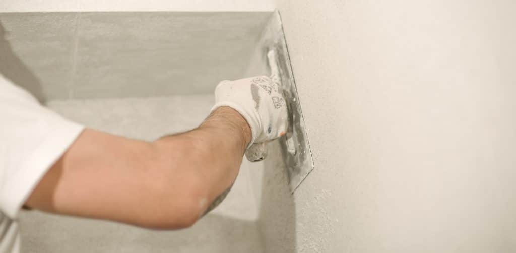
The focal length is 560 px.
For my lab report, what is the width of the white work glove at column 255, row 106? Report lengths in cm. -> 11.5
